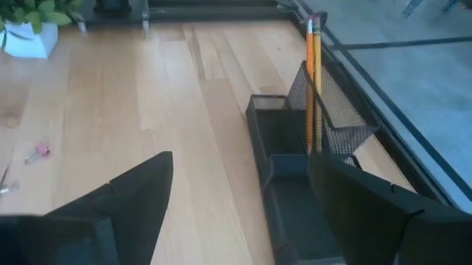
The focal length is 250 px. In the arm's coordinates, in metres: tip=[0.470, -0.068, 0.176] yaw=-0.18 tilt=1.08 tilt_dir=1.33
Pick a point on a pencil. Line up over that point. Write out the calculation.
Pencil: at (310, 63)
Spot straight below the gripper: (209, 264)
Error right in the image ≈ 0.102 m
Error up in the image ≈ 0.188 m
Image right, in the arm's axes = (cos(yaw), sin(yaw)) = (cos(-0.18), sin(-0.18)) = (0.984, -0.179)
Image up, in the arm's axes = (-sin(yaw), cos(yaw)) = (0.179, 0.984)
Move = error right × image right + error up × image up = 0.102 × (0.984, -0.179) + 0.188 × (0.179, 0.984) = (0.134, 0.167) m
New position = tip + move = (0.470, -0.068) + (0.134, 0.167) = (0.604, 0.099) m
Length of the move = √(0.134² + 0.167²) = 0.214 m
Lined up before moving (within 0.02 m)? 0.214 ≥ 0.02, so no
